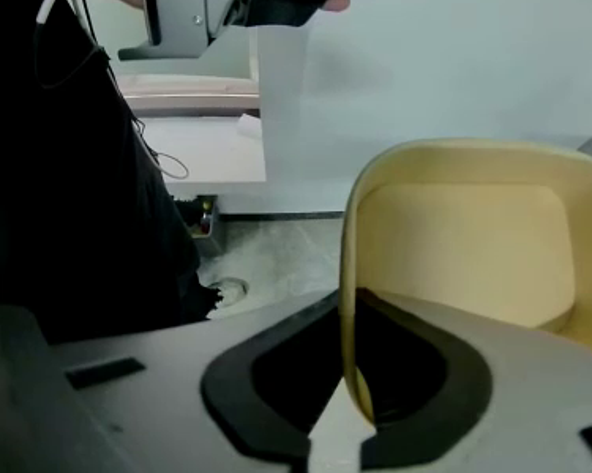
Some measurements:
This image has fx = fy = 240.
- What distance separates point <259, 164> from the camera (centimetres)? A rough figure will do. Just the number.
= 81
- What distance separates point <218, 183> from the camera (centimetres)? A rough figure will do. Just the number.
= 79
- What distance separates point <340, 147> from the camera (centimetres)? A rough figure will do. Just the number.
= 63
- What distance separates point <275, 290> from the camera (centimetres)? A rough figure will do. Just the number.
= 108
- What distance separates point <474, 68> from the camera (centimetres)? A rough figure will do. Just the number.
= 33
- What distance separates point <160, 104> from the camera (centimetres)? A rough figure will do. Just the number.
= 82
